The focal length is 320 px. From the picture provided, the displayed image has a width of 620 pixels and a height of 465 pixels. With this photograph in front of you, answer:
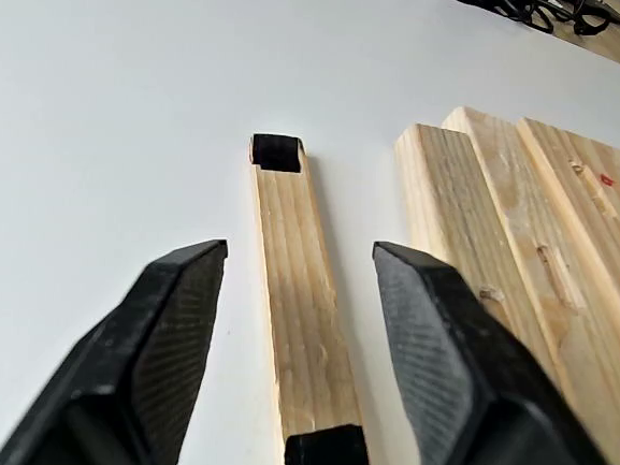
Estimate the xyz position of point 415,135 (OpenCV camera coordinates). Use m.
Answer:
(0.059, -0.055, 0.187)

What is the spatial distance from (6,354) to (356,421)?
11.1cm

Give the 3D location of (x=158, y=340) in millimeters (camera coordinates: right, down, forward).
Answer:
(-28, 20, 59)

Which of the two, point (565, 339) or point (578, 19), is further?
point (578, 19)

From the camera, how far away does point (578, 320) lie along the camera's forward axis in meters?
0.145

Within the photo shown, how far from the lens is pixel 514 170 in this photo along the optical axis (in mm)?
194

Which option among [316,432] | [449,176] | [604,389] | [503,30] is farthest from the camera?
[503,30]

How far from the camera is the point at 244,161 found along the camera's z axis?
0.168m

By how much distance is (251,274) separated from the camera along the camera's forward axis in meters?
0.134

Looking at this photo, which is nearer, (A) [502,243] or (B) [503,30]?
(A) [502,243]

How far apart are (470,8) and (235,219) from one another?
1.476 ft

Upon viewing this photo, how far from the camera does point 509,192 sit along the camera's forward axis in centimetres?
18.1

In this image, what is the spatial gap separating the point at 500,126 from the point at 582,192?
6.2 cm

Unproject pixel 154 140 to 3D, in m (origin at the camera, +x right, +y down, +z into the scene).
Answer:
(-0.077, -0.045, 0.160)

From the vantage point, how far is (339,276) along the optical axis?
144mm

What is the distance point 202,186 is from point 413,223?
106 millimetres

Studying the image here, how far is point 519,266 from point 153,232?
16.3 cm

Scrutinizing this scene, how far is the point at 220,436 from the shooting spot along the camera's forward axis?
0.098 meters

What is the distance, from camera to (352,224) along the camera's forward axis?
0.538 ft

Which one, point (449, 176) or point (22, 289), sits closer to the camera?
point (22, 289)

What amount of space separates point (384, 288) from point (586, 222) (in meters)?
0.150

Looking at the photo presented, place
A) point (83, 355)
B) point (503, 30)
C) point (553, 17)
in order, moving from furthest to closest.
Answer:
point (553, 17) → point (503, 30) → point (83, 355)

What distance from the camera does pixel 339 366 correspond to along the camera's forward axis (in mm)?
114
